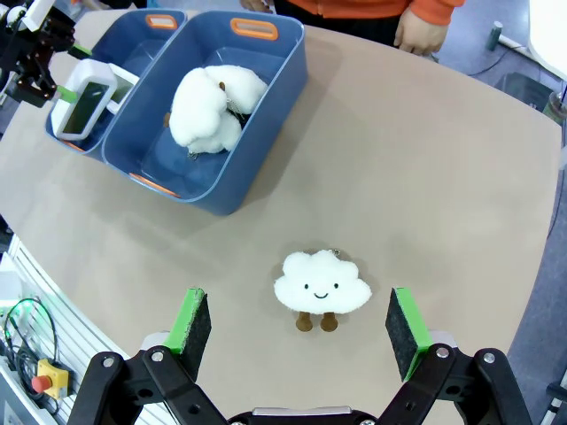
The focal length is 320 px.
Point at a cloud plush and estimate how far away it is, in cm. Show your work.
Position in the image: (320, 283)
Endpoints: (274, 284), (362, 280)
Span in the image = √((362 - 274)² + (284 - 280)²) = 88 px
Real span ≈ 9.7 cm
Depth = focal length · real span / span in the image = 320 · 9.7 / 88 = 35.3 cm
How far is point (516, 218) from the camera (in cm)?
34.0
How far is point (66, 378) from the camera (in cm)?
54.7
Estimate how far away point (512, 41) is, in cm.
127.9
